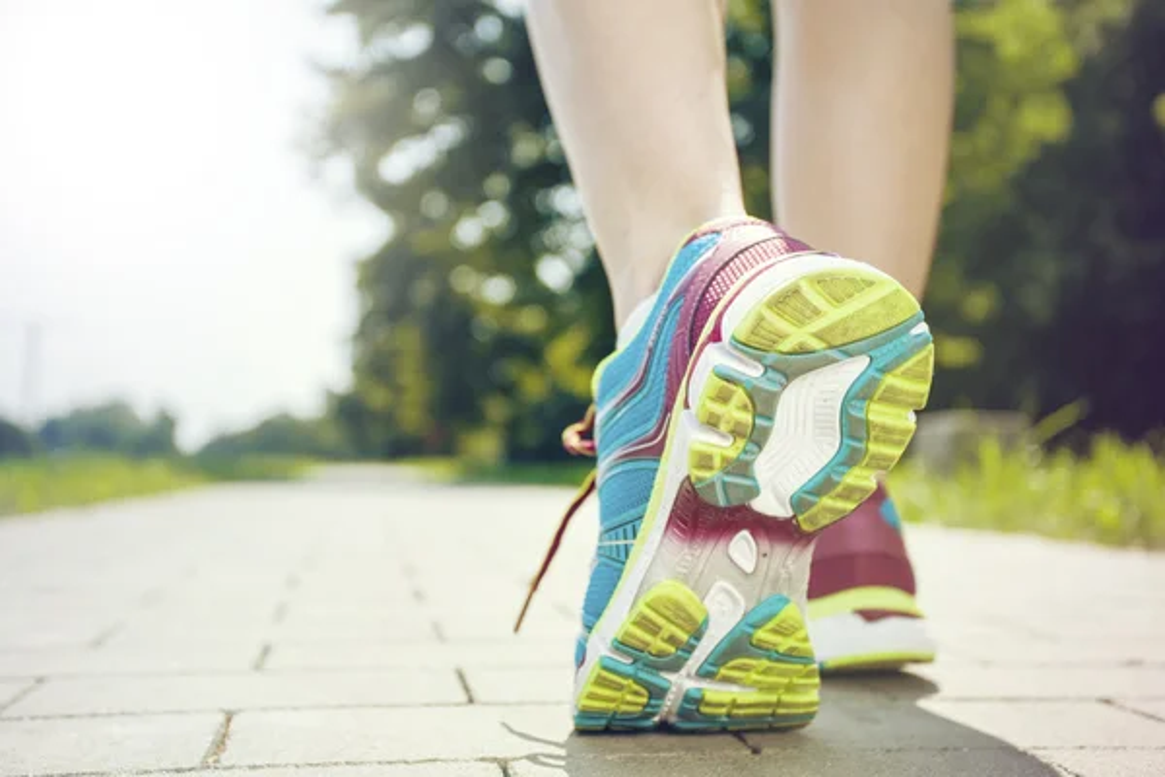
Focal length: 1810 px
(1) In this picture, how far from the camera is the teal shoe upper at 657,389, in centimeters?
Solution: Approximately 73.2 centimeters
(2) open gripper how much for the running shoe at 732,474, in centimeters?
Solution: Approximately 11.5 centimeters
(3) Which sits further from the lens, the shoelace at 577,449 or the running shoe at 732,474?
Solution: The shoelace
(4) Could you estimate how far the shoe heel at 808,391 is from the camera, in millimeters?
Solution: Approximately 689 millimeters
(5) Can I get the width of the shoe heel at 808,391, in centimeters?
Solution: Approximately 8.3 centimeters
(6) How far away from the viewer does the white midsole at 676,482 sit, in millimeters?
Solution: Approximately 711 millimeters
